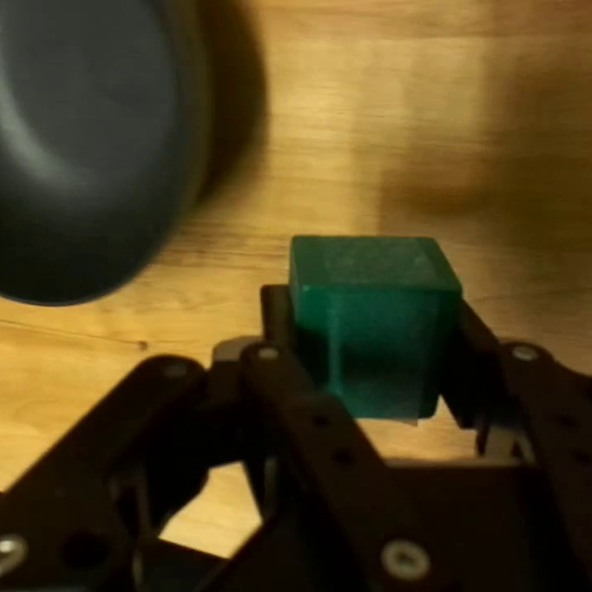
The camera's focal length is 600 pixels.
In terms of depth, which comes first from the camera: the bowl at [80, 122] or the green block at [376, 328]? Looks like the green block.
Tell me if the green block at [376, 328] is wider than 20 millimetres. yes
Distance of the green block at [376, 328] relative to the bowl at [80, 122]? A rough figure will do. approx 9 inches
